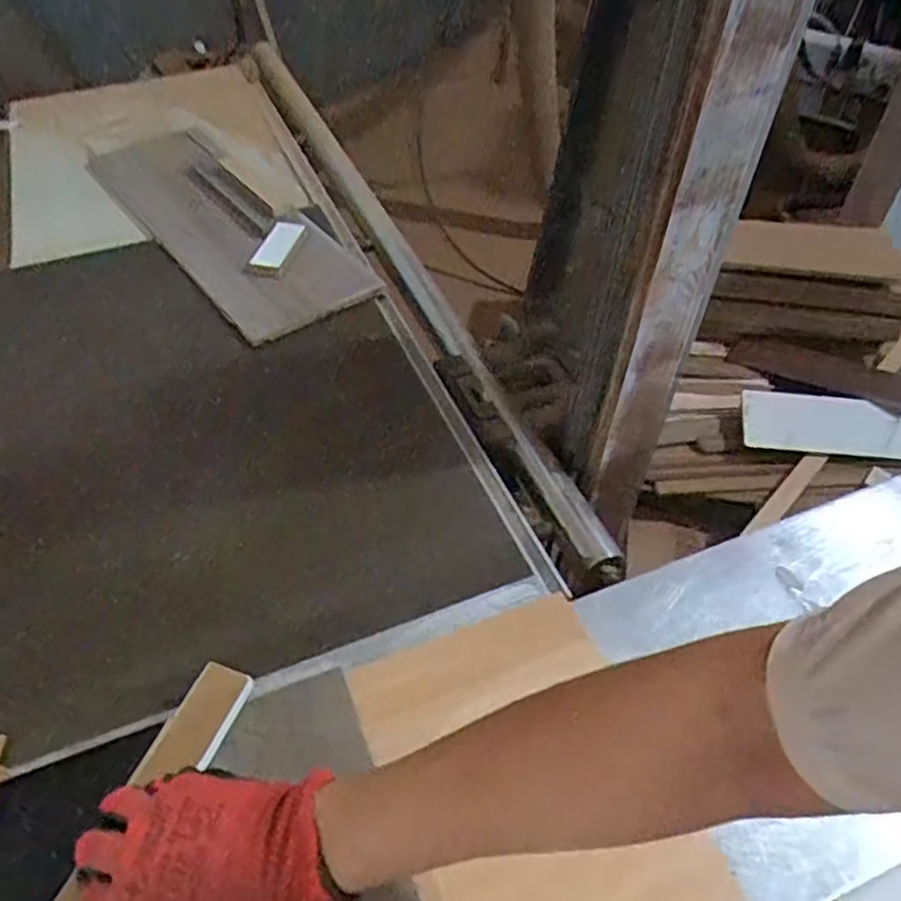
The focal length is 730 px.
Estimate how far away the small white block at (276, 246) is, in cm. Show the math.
Edge pixels: (294, 222), (261, 270)
Physical span ≈ 7.7 cm
Span in the image = sqrt((294 - 261)^2 + (270 - 222)^2) = 58 px
Distance = focal length * physical span / span in the image = 730 * 7.7 / 58 = 96.9 cm
